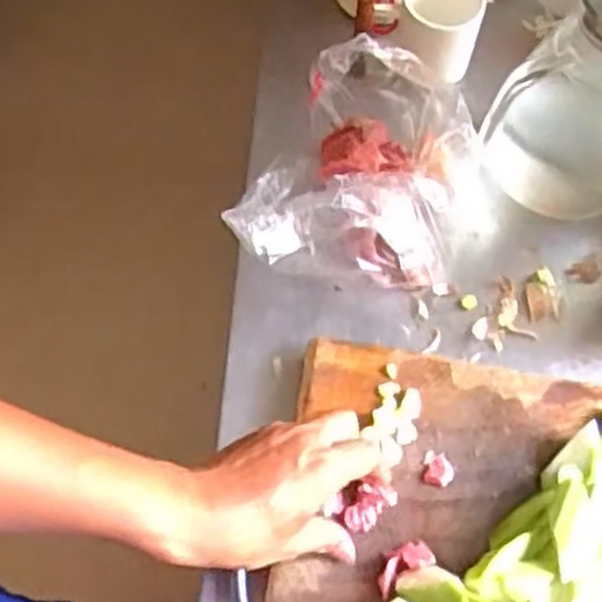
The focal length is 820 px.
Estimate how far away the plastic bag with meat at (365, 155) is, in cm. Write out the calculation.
Endpoints: (413, 55), (283, 271)
Physical size ≈ 21.5 cm
Size in pixels = √((413 - 283)² + (271 - 55)²) = 252 px
Depth = focal length × physical size / size in pixels = 820 × 21.5 / 252 = 70.0 cm
